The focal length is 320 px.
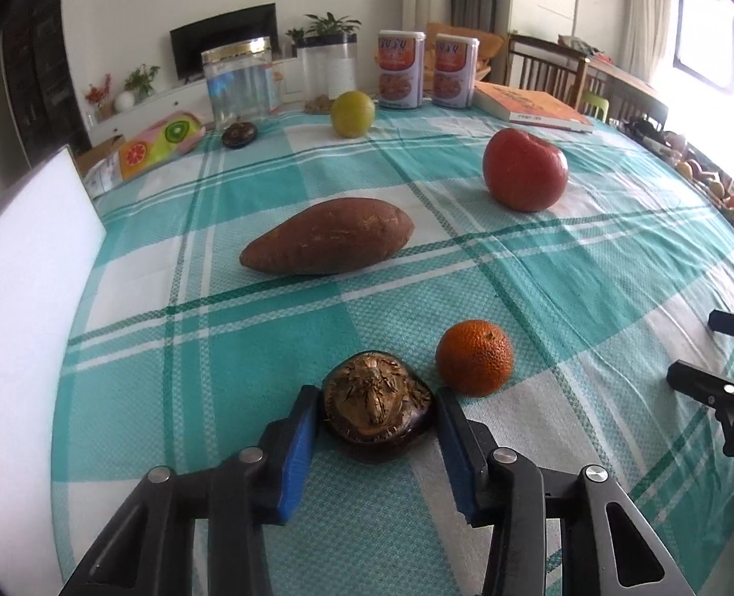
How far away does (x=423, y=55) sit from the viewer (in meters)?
0.337

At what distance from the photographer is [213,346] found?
0.475 feet

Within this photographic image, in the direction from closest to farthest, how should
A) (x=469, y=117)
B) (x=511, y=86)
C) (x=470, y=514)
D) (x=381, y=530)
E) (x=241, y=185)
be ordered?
1. (x=470, y=514)
2. (x=381, y=530)
3. (x=241, y=185)
4. (x=469, y=117)
5. (x=511, y=86)

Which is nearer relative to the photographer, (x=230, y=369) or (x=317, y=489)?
(x=317, y=489)

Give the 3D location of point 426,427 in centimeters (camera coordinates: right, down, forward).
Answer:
(2.1, 4.6, 10.6)

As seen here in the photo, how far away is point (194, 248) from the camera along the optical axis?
7.76 inches

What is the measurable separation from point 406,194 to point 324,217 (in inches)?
3.86

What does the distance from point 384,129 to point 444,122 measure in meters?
0.090

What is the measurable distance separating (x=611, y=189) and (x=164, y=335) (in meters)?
0.421

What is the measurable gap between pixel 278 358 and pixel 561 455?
134 millimetres

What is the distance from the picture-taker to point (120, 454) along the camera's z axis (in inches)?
4.08

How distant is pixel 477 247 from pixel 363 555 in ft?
0.568

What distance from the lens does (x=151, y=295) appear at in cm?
16.9

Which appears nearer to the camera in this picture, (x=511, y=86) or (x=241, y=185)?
(x=241, y=185)

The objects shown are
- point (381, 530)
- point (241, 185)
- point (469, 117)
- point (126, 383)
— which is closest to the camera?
point (381, 530)

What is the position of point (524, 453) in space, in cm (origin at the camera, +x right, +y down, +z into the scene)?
(6.4, 6.3, 10.7)

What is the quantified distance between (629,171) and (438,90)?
30.6cm

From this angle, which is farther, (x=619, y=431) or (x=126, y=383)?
(x=126, y=383)

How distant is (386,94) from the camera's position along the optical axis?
1.242ft

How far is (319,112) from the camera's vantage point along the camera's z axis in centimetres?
38.1

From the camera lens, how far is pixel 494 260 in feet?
0.583

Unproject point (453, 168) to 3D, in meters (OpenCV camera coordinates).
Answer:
(0.076, -0.117, 0.262)

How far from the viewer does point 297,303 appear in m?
0.162
